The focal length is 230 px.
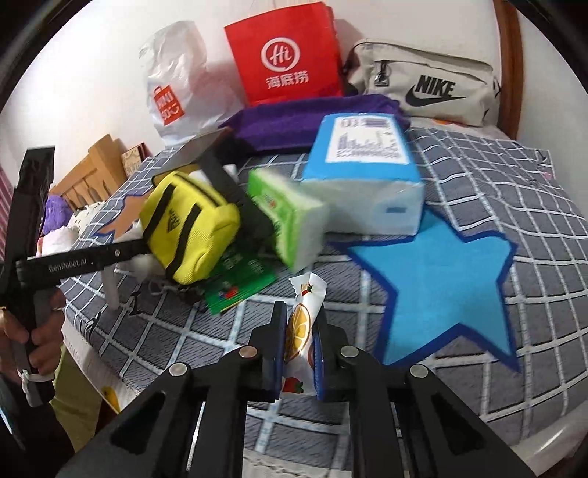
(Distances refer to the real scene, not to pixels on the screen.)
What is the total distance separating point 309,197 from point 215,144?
7.37 inches

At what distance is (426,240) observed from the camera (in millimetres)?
166

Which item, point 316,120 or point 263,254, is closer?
point 263,254

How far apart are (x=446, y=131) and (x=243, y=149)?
1.192 ft

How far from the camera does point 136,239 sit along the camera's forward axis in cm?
16.9

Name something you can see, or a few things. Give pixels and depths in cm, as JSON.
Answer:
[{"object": "blue tissue pack", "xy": [362, 180], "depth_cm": 14.7}, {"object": "fruit-print packet", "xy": [301, 331], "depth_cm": 9.4}]

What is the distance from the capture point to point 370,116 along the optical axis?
22.1 centimetres

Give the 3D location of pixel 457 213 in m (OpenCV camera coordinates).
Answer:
(0.152, -0.035, 0.177)

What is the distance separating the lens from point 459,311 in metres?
0.118

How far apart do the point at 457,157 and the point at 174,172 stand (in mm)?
330

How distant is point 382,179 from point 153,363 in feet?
0.720

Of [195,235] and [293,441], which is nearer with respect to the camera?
[293,441]

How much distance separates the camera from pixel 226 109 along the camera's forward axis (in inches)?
17.80

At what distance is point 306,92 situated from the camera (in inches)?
16.27

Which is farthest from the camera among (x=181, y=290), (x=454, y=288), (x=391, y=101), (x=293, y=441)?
(x=391, y=101)

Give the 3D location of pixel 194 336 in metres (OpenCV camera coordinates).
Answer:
(-0.079, 0.066, 0.150)

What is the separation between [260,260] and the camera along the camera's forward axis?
0.183m

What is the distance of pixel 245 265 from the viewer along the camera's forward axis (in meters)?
0.181
